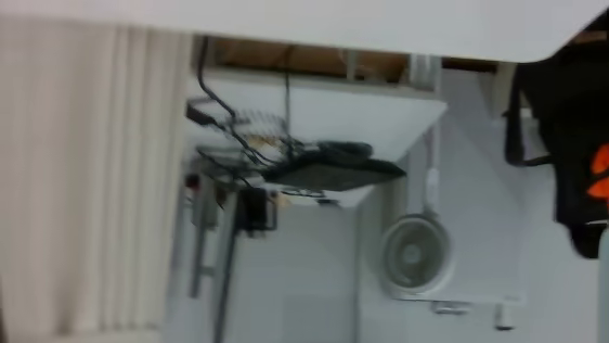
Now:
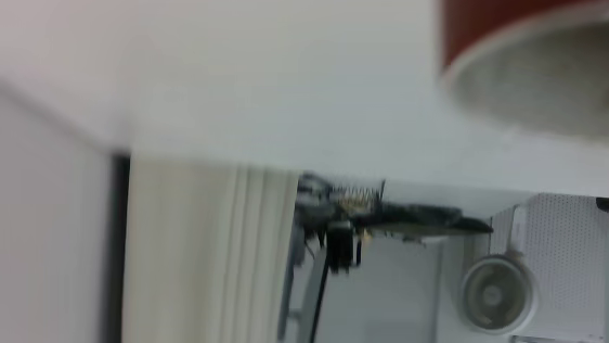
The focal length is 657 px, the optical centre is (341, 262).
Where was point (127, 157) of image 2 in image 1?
out of view
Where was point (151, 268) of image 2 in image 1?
[20, 126]
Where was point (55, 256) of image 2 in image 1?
out of view
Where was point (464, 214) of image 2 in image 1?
[375, 154]
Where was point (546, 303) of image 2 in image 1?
[463, 265]
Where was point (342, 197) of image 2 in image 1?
[248, 130]
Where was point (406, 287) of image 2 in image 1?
[327, 258]
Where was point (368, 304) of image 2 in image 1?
[290, 277]
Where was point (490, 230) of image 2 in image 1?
[403, 174]
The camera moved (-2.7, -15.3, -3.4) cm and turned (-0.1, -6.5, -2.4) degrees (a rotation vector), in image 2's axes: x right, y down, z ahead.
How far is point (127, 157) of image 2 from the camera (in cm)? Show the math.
Same point in image 1: out of view, so can't triangulate
Depth ≈ 75.7 cm
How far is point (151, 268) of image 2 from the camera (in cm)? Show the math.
Same point in image 1: (20, 126)
Lens distortion: small
With the camera's turn undone = (20, 126) rotated by (0.1, 6.5, 2.4) degrees = (113, 120)
Disparity in y = 120 − 268 = -148 px
Pixels from centre = 120 − 262 = -142 px
Depth = (focal length × move down − pixels from centre × move ahead) / disparity = (657 × (-15.3) − (-142) × (-3.4)) / (-148) = (-10052.1 − 482.8) / (-148) = -10534.9 / (-148) = 71.2 cm
